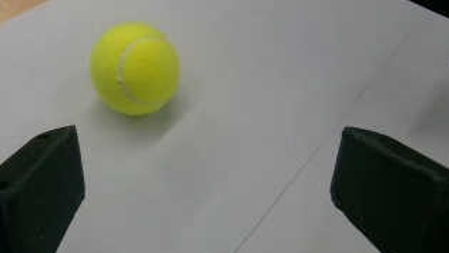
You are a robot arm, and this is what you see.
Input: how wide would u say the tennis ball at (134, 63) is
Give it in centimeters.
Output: It's about 6.1 cm across.
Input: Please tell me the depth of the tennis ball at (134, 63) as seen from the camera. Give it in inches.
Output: The depth is 8.0 in.
